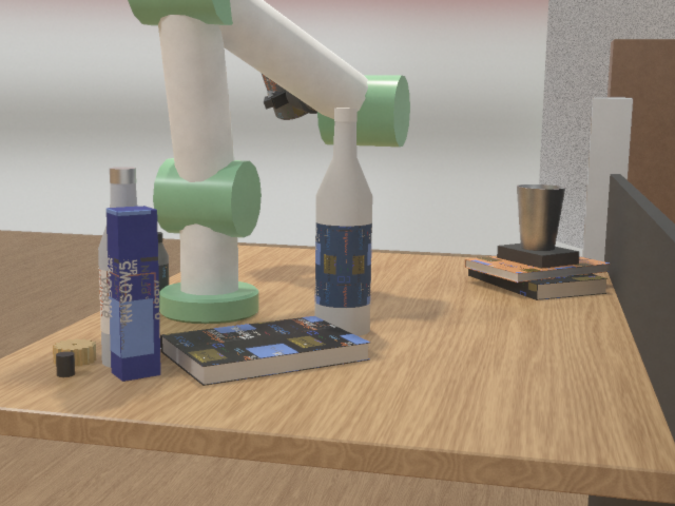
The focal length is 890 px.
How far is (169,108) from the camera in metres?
1.220

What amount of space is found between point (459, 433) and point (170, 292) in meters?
0.571

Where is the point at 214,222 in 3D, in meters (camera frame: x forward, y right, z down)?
(1.237, -0.171, -0.042)

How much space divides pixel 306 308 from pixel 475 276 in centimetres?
38.1

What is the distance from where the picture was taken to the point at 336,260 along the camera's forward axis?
116.9cm

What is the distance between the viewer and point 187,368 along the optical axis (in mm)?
1030

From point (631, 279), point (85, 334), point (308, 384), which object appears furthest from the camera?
point (631, 279)

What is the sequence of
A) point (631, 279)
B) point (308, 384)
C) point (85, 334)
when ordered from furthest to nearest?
point (631, 279), point (85, 334), point (308, 384)

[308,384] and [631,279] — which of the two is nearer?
[308,384]

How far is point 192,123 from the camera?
120.2 cm

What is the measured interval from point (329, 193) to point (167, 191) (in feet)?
0.793

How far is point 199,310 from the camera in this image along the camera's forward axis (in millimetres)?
1239

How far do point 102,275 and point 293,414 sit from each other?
11.65 inches

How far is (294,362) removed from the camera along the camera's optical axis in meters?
1.036

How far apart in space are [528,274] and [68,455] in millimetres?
1532

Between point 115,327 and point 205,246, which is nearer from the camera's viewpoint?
point 115,327

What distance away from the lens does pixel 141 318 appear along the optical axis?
0.992 m

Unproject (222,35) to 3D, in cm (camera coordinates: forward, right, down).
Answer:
(119.7, -15.5, -29.2)

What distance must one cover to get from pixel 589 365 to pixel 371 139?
0.481 meters

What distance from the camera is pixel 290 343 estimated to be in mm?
1073

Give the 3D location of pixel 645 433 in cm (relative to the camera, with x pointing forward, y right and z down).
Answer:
(85.6, 29.9, 17.5)

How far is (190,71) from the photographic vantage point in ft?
3.857
